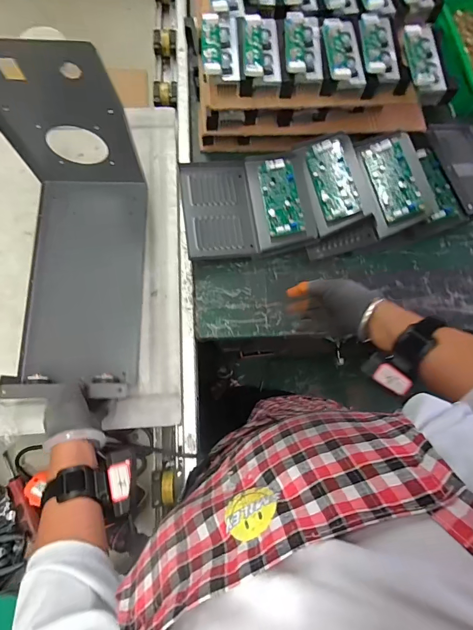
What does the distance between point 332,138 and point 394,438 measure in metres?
0.558

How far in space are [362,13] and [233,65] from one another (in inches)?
9.12

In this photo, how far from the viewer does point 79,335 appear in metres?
0.631

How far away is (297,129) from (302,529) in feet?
2.062

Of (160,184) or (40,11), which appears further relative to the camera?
(40,11)

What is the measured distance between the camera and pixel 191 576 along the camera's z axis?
229mm

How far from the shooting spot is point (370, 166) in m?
0.632

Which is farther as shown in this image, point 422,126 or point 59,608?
point 422,126

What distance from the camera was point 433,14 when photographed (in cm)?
65.4

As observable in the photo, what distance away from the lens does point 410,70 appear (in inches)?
22.89

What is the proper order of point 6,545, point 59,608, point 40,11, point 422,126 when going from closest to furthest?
point 59,608, point 6,545, point 422,126, point 40,11

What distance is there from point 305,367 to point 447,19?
1.012 meters

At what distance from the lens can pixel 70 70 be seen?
1.486 feet

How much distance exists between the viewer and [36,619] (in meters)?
0.311

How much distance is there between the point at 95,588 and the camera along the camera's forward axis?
0.338m

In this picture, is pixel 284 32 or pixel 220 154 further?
pixel 220 154

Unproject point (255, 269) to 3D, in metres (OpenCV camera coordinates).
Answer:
(0.033, -0.080, 0.651)

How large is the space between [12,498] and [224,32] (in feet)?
2.651

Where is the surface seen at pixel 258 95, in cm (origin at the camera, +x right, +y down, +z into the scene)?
(3.6, -35.3, 60.1)

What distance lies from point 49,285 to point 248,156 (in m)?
0.414

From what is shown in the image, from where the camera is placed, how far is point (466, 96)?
722 mm

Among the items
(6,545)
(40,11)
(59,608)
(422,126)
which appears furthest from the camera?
(40,11)

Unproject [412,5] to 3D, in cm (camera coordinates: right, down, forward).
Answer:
(29.7, -52.4, 63.3)
